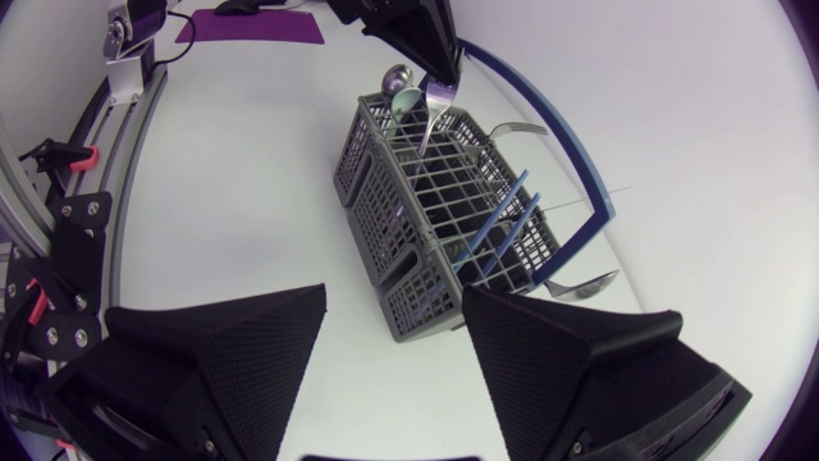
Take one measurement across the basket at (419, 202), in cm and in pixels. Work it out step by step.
Actual size ≈ 18.2 cm
Edge pixels: (355, 238), (506, 164)
Size in pixels = √((506 - 355)² + (238 - 164)²) = 168 px
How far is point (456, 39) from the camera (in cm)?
22.2
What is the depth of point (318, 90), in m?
0.450
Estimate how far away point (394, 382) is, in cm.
23.9
